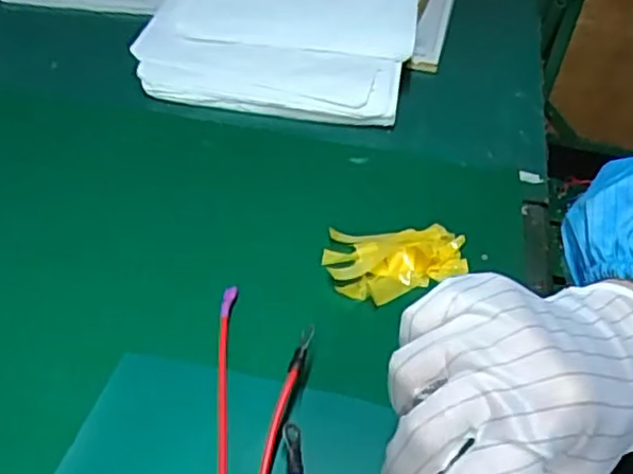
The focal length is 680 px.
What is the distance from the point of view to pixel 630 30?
0.861m

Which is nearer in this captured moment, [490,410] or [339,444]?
[490,410]

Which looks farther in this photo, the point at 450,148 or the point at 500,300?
the point at 450,148

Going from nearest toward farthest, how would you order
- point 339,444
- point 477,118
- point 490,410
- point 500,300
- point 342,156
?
point 490,410 < point 500,300 < point 339,444 < point 342,156 < point 477,118

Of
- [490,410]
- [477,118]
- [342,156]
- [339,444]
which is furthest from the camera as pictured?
[477,118]

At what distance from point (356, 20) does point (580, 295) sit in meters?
0.381

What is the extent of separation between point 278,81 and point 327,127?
5.6 cm

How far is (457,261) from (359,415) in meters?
0.146

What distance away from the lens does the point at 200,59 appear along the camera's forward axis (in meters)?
0.595

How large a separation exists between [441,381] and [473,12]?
66.8 centimetres

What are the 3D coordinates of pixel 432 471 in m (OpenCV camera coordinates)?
(0.041, 0.083, 0.237)

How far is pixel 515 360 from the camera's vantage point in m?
0.238

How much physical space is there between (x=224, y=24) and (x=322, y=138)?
0.468 ft

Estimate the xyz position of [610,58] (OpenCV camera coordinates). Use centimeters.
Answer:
(40.3, -24.5, 90.3)

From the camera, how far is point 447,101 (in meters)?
0.618

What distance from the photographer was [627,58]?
2.935 feet

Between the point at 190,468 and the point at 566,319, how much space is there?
0.194m

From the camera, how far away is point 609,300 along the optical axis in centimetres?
29.3

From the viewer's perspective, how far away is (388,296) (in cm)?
42.7

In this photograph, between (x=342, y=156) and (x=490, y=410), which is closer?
(x=490, y=410)

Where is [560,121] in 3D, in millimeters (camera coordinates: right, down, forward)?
(372, -176, 1009)

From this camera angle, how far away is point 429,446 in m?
0.234

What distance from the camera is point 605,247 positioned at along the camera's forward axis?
1.047ft
